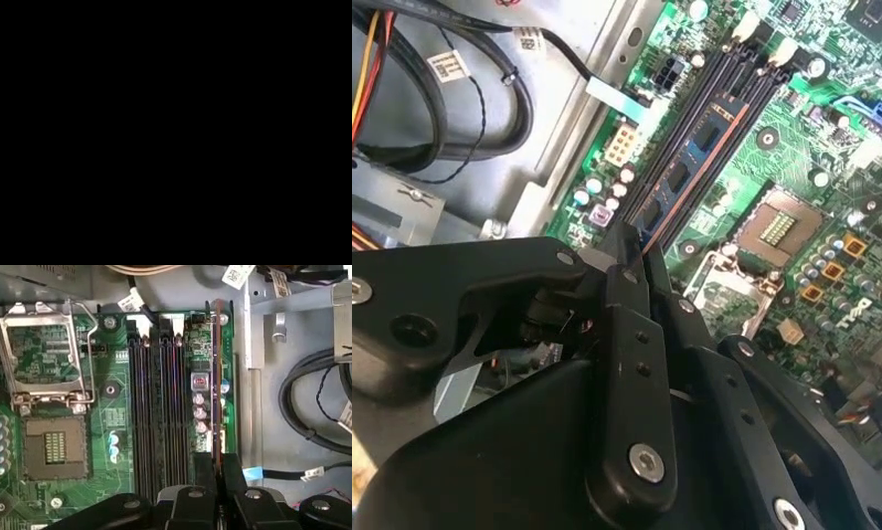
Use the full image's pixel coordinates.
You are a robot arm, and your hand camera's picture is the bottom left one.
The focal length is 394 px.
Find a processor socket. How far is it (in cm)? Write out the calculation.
Location: (56, 443)
Opposite edges: (25, 449), (87, 447)
Span in the image = √((87 − 25)² + (449 − 447)²) = 62 px
True span ≈ 3.9 cm
Distance from the camera = focal length × true span / span in the image = 394 × 3.9 / 62 = 24.8 cm
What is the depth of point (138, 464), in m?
0.253
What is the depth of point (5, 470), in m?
0.251
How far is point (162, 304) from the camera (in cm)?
26.3
